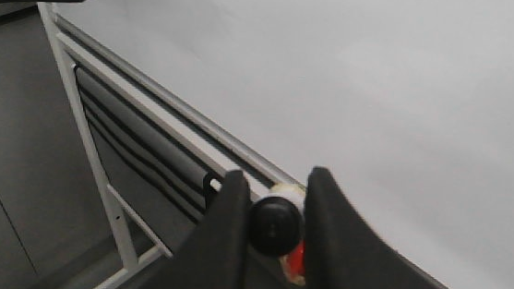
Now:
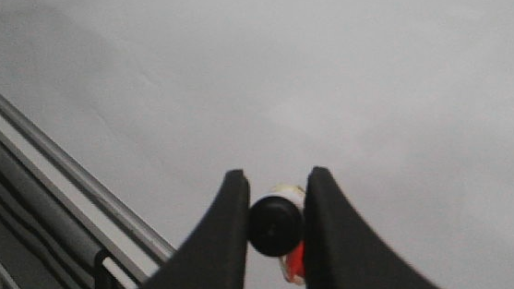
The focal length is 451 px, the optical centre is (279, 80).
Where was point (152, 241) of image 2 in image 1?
[249, 156]
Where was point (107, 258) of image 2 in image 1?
[213, 179]
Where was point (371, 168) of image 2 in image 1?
[420, 63]
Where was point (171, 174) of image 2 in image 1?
[258, 97]
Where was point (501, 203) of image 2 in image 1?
out of view
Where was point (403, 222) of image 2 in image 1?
[451, 105]
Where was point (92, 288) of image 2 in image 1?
[203, 206]
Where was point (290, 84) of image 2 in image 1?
[348, 2]
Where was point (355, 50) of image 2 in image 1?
out of view
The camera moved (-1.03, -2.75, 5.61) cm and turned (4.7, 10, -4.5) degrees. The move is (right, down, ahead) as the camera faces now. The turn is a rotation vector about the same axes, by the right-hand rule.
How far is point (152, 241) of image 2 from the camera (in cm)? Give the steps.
Match in image 1: (249, 156)
Lens distortion: small
Corrected for the turn = (249, 156) rotated by (-4.7, -10, 4.5) degrees = (159, 192)
Shift in y = 192 - 241 = -49 px
Pixels from centre = 192 - 80 = 112 px
Depth = (focal length * move down - pixels from centre * move ahead) / shift = (451 * (-2.75) - 112 * 5.61) / (-49) = (-1240.25 - 628.32) / (-49) = -1868.57 / (-49) = 38.1 cm
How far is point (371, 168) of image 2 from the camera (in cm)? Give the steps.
Match in image 1: (420, 63)
Lens distortion: small
Corrected for the turn = (420, 63) rotated by (-4.7, -10, 4.5) degrees = (337, 108)
Shift in y = 108 - 168 = -60 px
Pixels from centre = 108 - 80 = 28 px
Depth = (focal length * move down - pixels from centre * move ahead) / shift = (451 * (-2.75) - 28 * 5.61) / (-60) = (-1240.25 - 157.08) / (-60) = -1397.33 / (-60) = 23.3 cm
